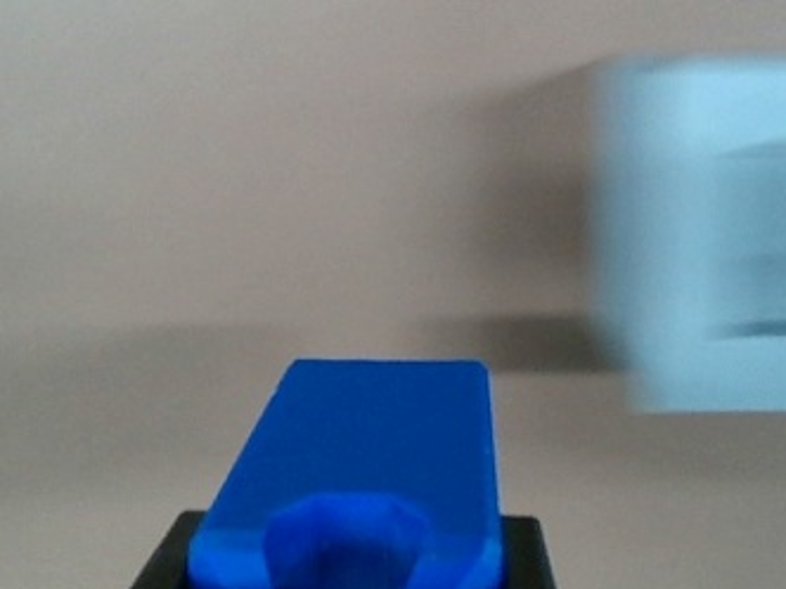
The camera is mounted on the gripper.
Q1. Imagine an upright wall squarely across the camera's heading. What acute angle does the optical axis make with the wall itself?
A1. about 15 deg

